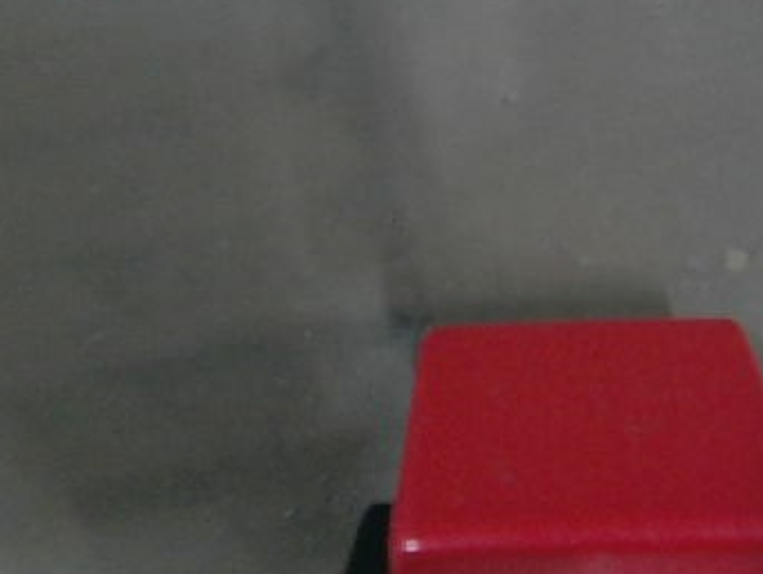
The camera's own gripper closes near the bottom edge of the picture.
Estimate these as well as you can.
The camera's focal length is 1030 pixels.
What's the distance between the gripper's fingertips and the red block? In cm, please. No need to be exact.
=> 4
